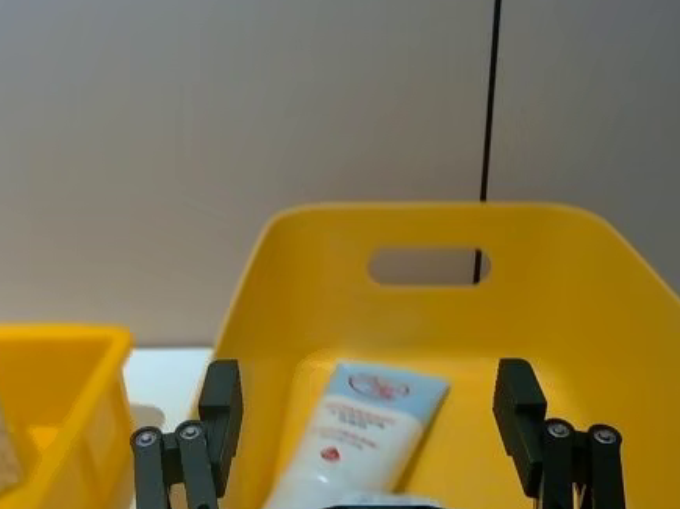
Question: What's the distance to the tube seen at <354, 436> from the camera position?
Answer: That's 31.6 centimeters.

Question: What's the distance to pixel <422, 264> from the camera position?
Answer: That's 42.9 centimeters.

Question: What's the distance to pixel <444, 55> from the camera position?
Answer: That's 36.6 centimeters.

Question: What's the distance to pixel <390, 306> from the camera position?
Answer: That's 41.8 centimeters.

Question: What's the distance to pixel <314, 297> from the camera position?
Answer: That's 40.8 centimeters.

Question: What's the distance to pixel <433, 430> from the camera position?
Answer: That's 37.9 centimeters.

